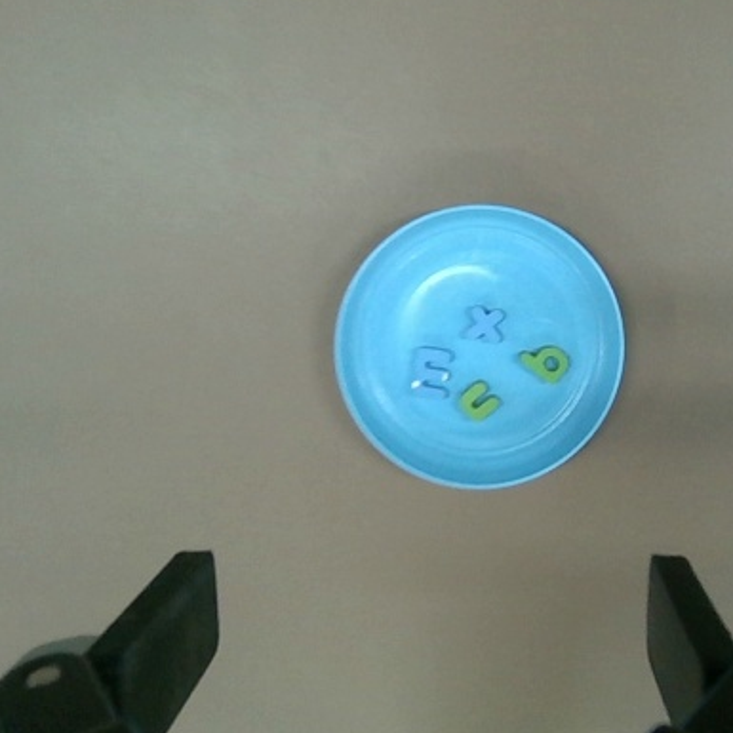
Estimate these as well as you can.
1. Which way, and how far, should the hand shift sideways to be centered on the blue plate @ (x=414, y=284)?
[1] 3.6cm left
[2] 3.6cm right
1
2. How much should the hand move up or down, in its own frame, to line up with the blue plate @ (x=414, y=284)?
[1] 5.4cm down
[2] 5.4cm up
2
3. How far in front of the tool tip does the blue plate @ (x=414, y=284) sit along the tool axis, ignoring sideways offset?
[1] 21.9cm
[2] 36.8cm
2
